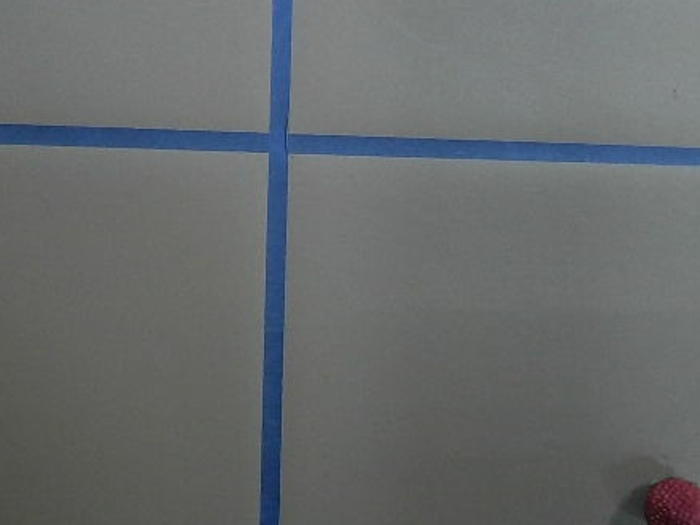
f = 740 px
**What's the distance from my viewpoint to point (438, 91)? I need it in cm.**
37.1 centimeters

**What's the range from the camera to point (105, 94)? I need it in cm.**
35.2 centimeters

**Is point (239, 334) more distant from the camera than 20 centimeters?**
yes

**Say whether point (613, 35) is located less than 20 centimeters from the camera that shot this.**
no

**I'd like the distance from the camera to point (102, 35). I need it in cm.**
35.0 centimeters

